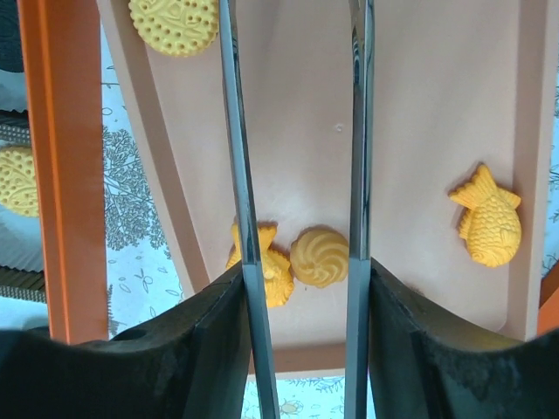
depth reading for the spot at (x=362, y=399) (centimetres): 11.6
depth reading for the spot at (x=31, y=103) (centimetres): 19.3
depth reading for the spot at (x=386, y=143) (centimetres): 22.4
